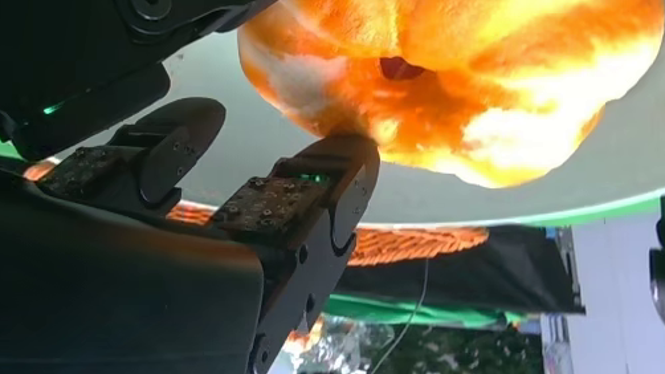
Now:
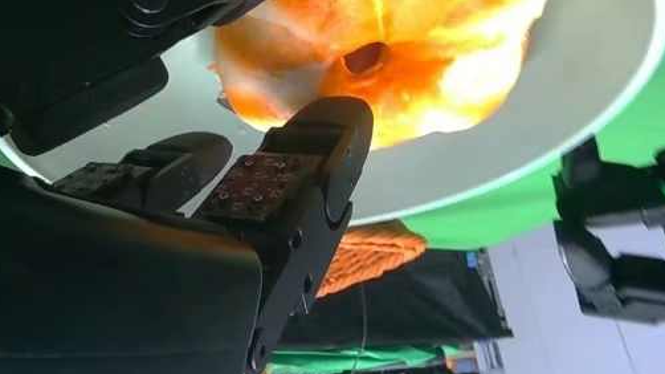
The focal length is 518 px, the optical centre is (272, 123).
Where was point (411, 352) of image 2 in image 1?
[471, 314]
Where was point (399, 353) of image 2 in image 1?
[458, 313]
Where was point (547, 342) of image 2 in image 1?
[627, 319]
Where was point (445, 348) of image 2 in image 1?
[509, 314]
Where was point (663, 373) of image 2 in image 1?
out of view
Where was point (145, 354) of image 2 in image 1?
on the gripper
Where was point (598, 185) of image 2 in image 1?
out of view
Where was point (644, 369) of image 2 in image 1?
out of view
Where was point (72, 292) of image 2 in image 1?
on the gripper
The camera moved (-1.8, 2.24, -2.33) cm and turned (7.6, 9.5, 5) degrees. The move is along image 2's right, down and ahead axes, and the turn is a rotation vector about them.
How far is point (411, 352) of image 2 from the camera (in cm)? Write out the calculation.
Same point in image 1: (471, 314)
Lens distortion: small
Without the rotation = (471, 314) rotated by (-7.6, -9.5, -5) degrees = (404, 369)
Shift in y = 369 - 352 = 17 px
Pixels from centre = 369 - 123 = 246 px
Depth = (focal length * move down - pixels from centre * move ahead) / shift = (518 * 2.24 - 246 * (-2.33)) / 17 = (1160.32 - (-573.18)) / 17 = 1733.5 / 17 = 102.0 cm
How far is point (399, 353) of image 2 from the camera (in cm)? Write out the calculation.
Same point in image 1: (458, 313)
Lens distortion: small
Without the rotation = (458, 313) rotated by (-7.6, -9.5, -5) degrees = (392, 370)
Shift in y = 370 - 353 = 17 px
Pixels from centre = 370 - 123 = 247 px
Depth = (focal length * move down - pixels from centre * move ahead) / shift = (518 * 2.24 - 247 * (-2.33)) / 17 = (1160.32 - (-575.51)) / 17 = 1735.83 / 17 = 102.1 cm
